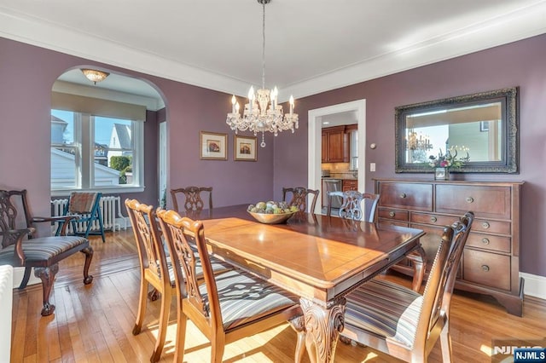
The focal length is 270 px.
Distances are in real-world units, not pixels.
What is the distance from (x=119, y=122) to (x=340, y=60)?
4.42 metres

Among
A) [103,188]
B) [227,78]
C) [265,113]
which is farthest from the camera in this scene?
[103,188]

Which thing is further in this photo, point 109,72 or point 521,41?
point 109,72

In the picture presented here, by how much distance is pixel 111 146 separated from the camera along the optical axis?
5.25 meters

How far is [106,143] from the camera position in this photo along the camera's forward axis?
5.18 meters

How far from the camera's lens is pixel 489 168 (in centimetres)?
268

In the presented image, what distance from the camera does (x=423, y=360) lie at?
3.74 ft

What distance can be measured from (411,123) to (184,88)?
3.09 meters

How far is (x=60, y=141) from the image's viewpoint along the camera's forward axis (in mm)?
4648

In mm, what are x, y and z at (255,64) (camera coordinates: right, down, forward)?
(-245, -1640, 3713)

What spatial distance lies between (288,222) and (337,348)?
3.05 feet

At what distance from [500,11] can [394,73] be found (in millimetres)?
1087

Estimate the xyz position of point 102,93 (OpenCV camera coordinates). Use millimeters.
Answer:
(-3177, -1648, 4957)

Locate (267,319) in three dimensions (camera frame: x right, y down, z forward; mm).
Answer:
(-28, 703, 1354)

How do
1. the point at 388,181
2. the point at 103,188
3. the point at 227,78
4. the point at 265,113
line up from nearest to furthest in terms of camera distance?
1. the point at 265,113
2. the point at 388,181
3. the point at 227,78
4. the point at 103,188

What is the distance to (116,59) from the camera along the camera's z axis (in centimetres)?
319

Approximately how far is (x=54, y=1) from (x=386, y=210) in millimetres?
3809

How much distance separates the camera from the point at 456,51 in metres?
2.85

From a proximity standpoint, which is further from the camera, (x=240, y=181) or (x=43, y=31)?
(x=240, y=181)

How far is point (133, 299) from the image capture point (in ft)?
8.11

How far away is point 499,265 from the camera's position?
7.48 ft

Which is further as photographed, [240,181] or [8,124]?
[240,181]

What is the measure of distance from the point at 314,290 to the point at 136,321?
1.54m
